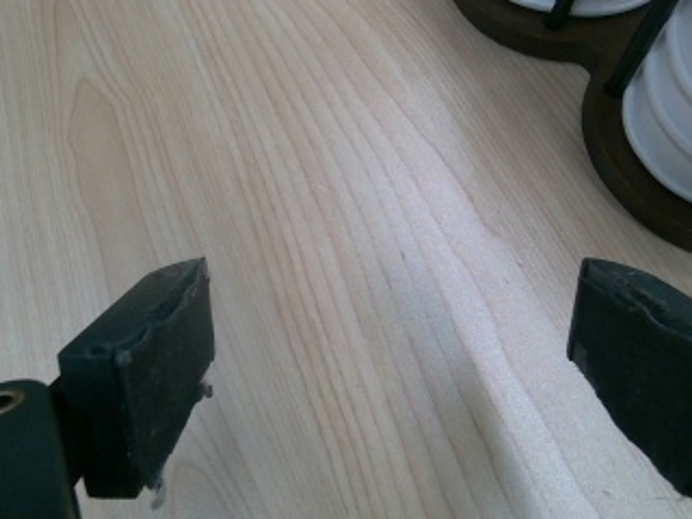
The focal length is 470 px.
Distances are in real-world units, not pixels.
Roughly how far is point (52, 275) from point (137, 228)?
0.036 meters

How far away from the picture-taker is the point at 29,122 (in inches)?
8.14

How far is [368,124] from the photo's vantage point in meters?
0.189

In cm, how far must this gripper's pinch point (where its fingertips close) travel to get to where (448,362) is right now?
5.4

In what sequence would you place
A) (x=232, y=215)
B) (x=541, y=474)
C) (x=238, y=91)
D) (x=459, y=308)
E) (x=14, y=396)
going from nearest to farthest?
(x=14, y=396) < (x=541, y=474) < (x=459, y=308) < (x=232, y=215) < (x=238, y=91)

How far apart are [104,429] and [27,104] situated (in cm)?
20.5

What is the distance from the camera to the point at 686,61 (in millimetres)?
131

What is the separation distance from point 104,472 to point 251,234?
117 millimetres

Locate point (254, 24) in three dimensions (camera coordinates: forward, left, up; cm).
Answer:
(21.5, 4.2, 10.7)

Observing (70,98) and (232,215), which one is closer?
(232,215)

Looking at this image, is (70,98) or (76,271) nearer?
(76,271)

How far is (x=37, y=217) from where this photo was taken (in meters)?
0.189

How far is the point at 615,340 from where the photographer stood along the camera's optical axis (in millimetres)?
80

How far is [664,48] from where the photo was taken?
142mm

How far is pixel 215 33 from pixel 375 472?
0.642 ft

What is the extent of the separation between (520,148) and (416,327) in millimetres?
81

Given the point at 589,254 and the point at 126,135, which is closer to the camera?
the point at 589,254

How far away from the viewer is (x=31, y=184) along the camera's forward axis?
195 millimetres

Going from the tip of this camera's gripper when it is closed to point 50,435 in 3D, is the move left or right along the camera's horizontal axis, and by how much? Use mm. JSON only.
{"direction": "left", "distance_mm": 46}

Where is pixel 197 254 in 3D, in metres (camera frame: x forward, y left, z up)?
(0.176, 0.055, 0.002)

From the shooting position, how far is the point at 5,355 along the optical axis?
16.9 cm

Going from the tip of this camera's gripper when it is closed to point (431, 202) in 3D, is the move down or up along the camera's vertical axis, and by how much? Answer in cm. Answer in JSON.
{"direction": "up", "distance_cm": 2.8}

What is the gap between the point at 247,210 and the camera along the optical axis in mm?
181

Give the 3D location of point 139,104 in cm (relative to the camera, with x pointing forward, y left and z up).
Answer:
(20.4, 8.9, 6.7)

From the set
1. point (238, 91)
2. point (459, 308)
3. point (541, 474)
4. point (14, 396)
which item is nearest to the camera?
point (14, 396)

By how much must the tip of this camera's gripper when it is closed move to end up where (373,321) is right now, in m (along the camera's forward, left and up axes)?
(0.048, 0.001, -0.015)

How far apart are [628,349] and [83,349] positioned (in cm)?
8.4
